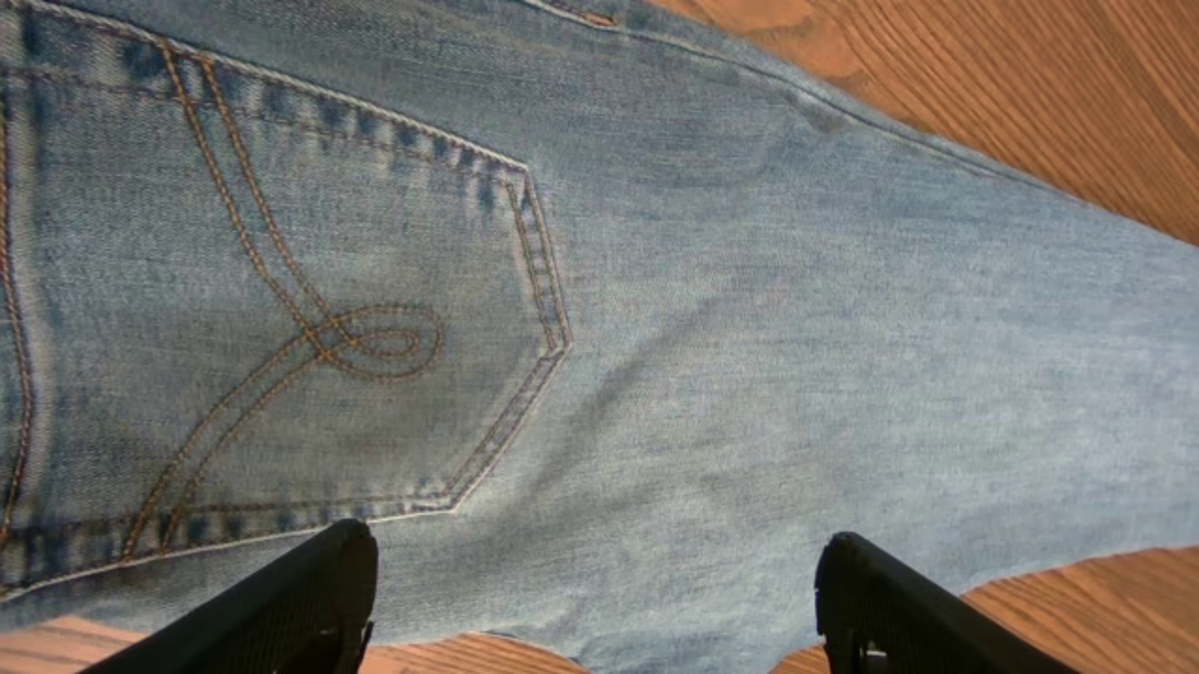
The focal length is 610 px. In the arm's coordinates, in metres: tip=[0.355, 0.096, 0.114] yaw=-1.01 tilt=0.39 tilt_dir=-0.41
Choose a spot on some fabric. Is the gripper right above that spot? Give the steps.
Fabric: pixel (489, 278)
Where the gripper would land: (480, 355)
Gap right in the picture ≈ 0.003 m
Gap up in the picture ≈ 0.026 m
Picture right, in the arm's axes = (cos(yaw), sin(yaw)) = (cos(-1.01), sin(-1.01)) = (0.532, -0.847)
Picture up, in the arm's axes = (-sin(yaw), cos(yaw)) = (0.847, 0.532)
Move = gap right × picture right + gap up × picture up = 0.003 × (0.532, -0.847) + 0.026 × (0.847, 0.532) = (0.024, 0.011) m
Target = tip + move = (0.355, 0.096) + (0.024, 0.011) = (0.379, 0.107) m
Length of the move = √(0.024² + 0.011²) = 0.026 m
Lined up (within 0.02 m)? 0.026 ≥ 0.02, so no
